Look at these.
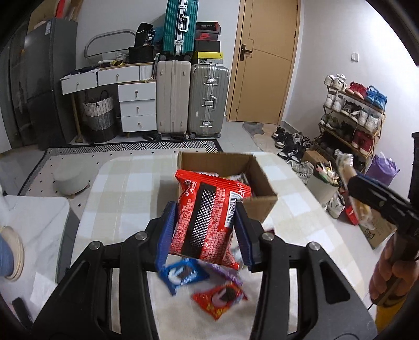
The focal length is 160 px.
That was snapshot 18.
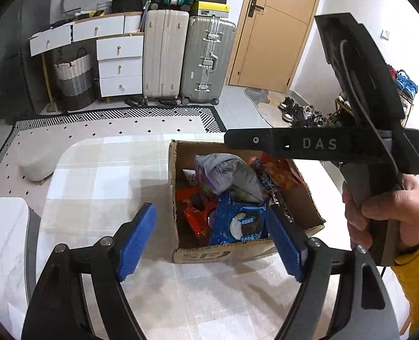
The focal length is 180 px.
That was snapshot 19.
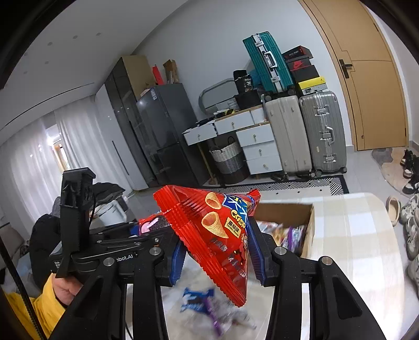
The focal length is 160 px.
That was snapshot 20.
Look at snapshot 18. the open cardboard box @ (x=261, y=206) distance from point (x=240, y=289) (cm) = 17.1
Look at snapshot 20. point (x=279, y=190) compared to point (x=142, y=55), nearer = point (x=279, y=190)
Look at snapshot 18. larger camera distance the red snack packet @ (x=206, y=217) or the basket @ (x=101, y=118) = basket
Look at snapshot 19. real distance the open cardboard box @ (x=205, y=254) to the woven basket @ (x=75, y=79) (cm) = 148.8
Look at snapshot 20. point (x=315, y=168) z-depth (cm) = 128.8
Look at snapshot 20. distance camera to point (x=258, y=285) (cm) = 27.9
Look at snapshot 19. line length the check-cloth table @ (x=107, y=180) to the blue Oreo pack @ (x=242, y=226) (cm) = 26.7
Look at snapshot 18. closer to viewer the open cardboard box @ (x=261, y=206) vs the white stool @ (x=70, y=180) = open cardboard box
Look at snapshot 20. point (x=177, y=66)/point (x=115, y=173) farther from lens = point (x=115, y=173)
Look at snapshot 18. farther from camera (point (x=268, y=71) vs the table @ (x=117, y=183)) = point (x=268, y=71)
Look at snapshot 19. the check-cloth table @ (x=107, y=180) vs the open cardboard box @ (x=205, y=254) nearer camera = open cardboard box
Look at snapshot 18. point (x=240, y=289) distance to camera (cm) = 21.4
